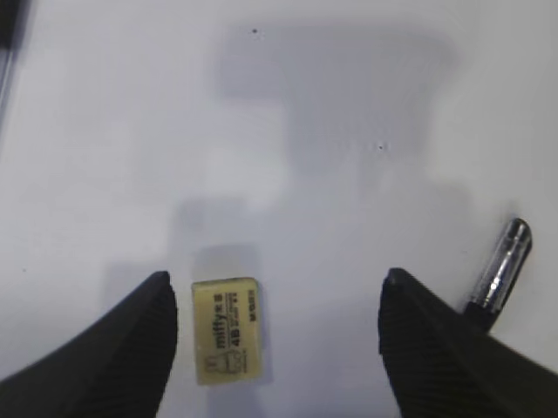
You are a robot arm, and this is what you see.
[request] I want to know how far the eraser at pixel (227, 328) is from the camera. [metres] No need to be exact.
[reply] 0.14m
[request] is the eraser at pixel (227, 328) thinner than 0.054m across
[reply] Yes
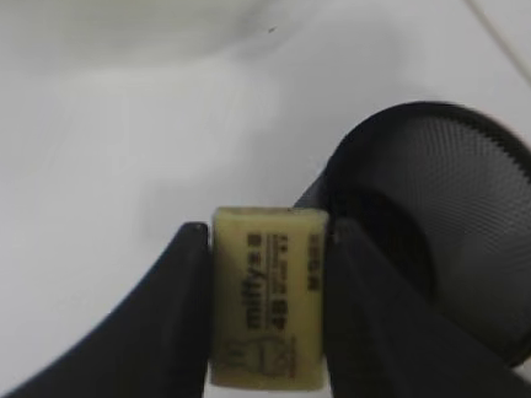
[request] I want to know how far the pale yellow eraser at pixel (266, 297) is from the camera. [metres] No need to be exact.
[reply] 0.11m
